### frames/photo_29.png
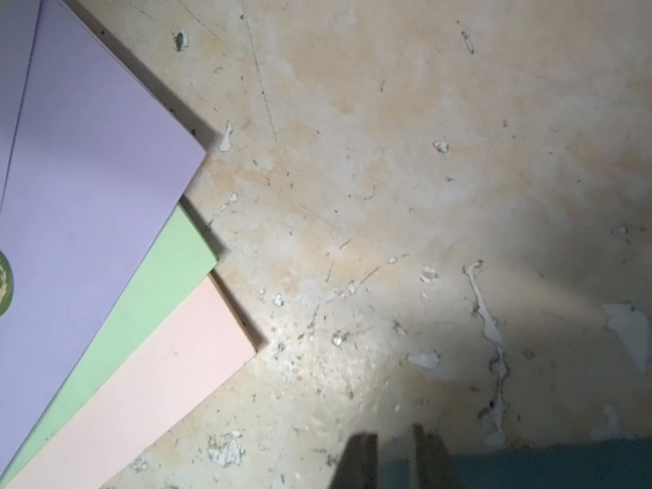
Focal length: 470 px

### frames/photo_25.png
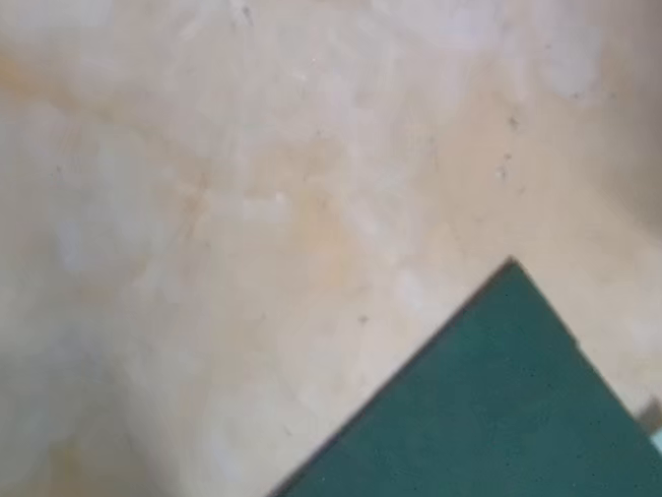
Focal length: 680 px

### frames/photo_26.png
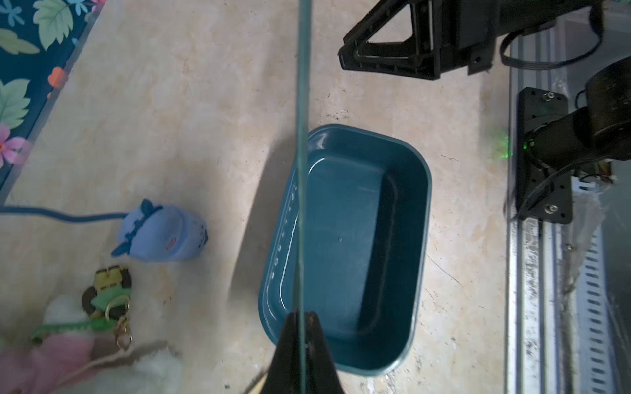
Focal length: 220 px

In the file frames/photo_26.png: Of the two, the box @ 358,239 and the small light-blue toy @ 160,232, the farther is the box.
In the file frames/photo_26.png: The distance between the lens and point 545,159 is 0.324 m.
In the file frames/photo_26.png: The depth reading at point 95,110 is 0.346 m.
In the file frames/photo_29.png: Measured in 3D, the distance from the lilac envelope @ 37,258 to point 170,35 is 0.108 m.
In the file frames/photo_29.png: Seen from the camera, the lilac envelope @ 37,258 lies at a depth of 0.215 m.
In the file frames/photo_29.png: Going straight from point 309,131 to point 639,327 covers 0.117 m.
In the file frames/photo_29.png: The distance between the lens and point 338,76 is 0.152 m.
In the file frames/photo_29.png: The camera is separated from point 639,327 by 0.130 m.
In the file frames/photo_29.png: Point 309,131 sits 0.159 m from the camera.
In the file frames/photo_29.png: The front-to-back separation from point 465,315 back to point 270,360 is 0.030 m.
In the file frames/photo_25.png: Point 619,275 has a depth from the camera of 0.153 m.
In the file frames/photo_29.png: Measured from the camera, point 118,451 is 0.213 m away.
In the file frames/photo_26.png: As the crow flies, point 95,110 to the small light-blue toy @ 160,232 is 0.280 m.
